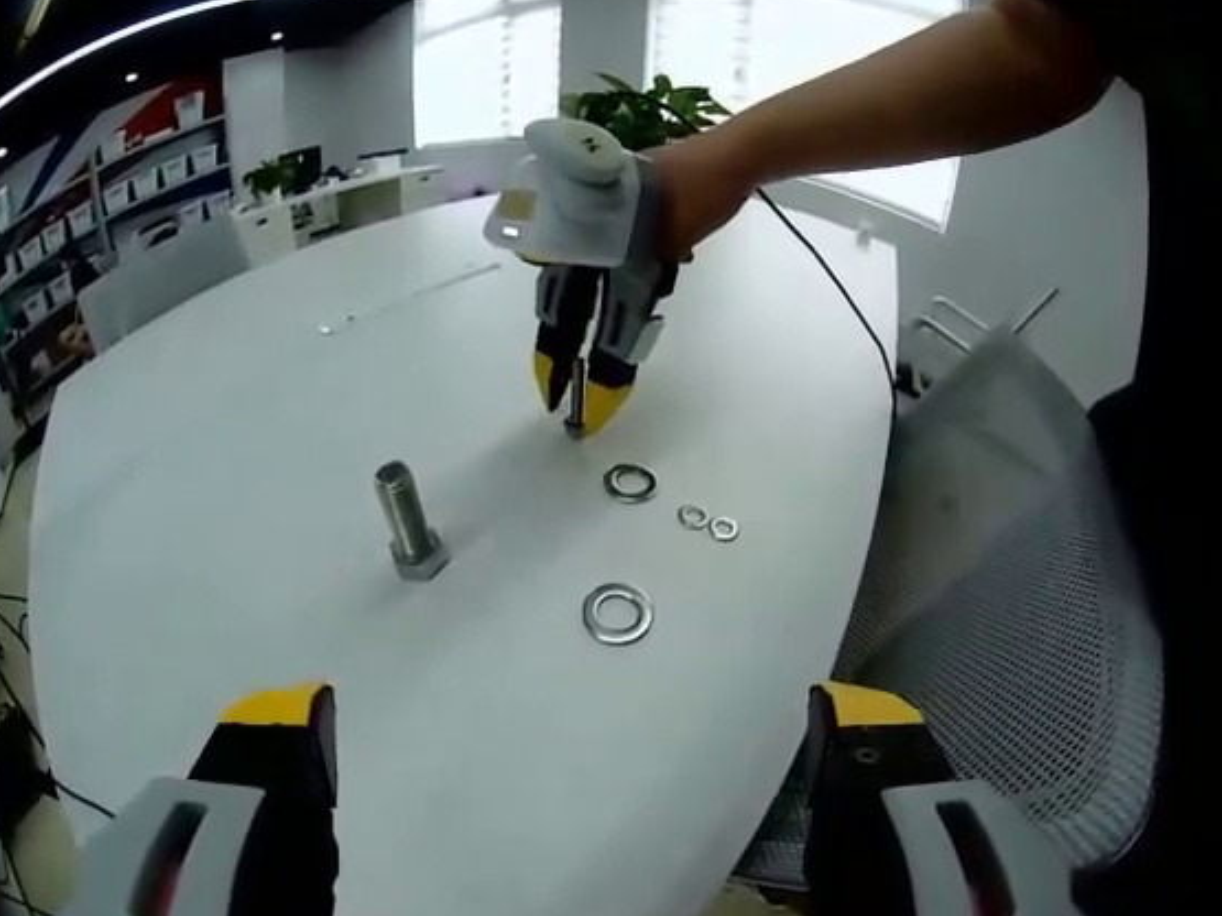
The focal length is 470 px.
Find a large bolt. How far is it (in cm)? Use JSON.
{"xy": [412, 516], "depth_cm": 22.5}
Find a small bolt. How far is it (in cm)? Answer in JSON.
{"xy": [577, 408], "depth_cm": 32.8}
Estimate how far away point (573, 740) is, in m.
0.186
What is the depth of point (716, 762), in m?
0.176
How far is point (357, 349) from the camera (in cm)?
45.4
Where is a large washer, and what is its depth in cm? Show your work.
Position in the image: (619, 608)
Edges: (582, 615), (652, 615)
Size in pixels = 652 - 582 = 70 px
Physical size ≈ 3.7 cm
Distance = focal length · physical size / size in pixels = 470 · 3.7 / 70 = 24.8 cm
